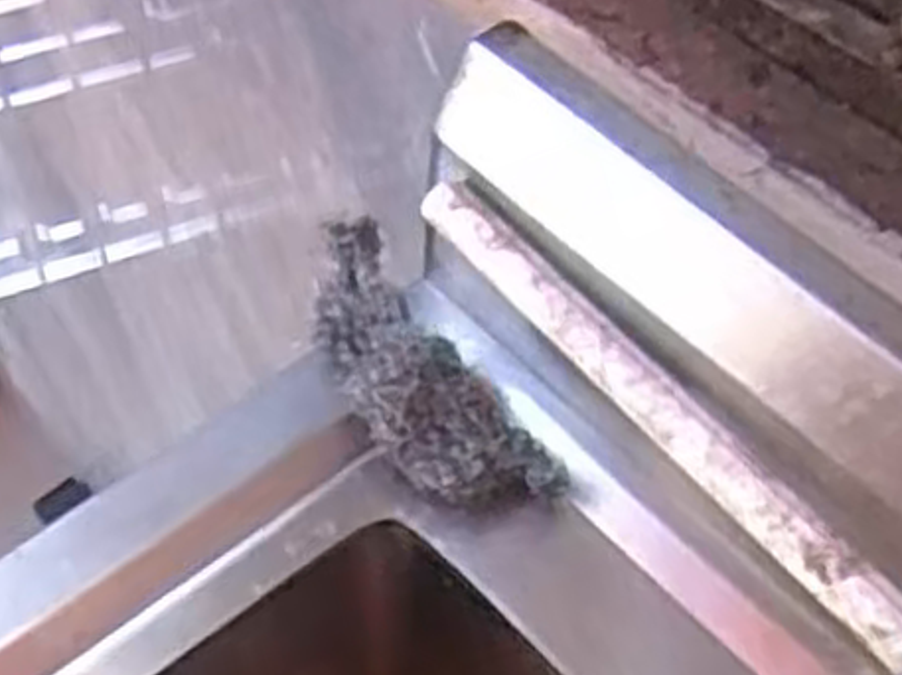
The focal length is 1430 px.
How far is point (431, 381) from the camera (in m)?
0.560
